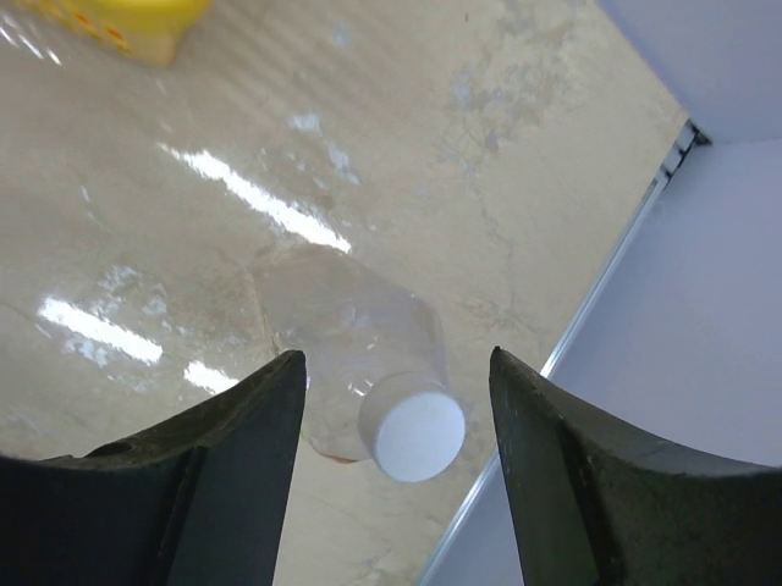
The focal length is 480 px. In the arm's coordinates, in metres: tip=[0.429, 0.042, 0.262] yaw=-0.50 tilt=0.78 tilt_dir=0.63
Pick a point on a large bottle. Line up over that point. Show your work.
Large bottle: at (381, 405)
Going straight down, the gripper lands at: (274, 267)
Offset right in the image ≈ 0.006 m
Offset up in the image ≈ -0.028 m
Image right, in the arm's axes = (cos(yaw), sin(yaw)) = (cos(-0.50), sin(-0.50)) = (0.878, -0.479)
Image up, in the arm's axes = (-sin(yaw), cos(yaw)) = (0.479, 0.878)
Move = offset right · image right + offset up · image up = 0.006 · (0.878, -0.479) + (-0.028) · (0.479, 0.878) = (-0.008, -0.027) m
New position = tip + move = (0.429, 0.042) + (-0.008, -0.027) = (0.421, 0.015) m
Distance to move = √((-0.008)² + (-0.027)²) = 0.028 m
Lined up before moving (within 0.02 m)? 0.028 ≥ 0.02, so no
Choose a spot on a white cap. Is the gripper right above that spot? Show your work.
White cap: at (411, 421)
Going straight down, the gripper lands at: (274, 267)
Offset right in the image ≈ 0.015 m
Offset up in the image ≈ -0.034 m
Image right, in the arm's axes = (cos(yaw), sin(yaw)) = (cos(-0.50), sin(-0.50)) = (0.878, -0.479)
Image up, in the arm's axes = (-sin(yaw), cos(yaw)) = (0.479, 0.878)
Move = offset right · image right + offset up · image up = 0.015 · (0.878, -0.479) + (-0.034) · (0.479, 0.878) = (-0.003, -0.037) m
New position = tip + move = (0.429, 0.042) + (-0.003, -0.037) = (0.426, 0.005) m
Distance to move = √((-0.003)² + (-0.037)²) = 0.037 m
Lined up (within 0.02 m)? 0.037 ≥ 0.02, so no
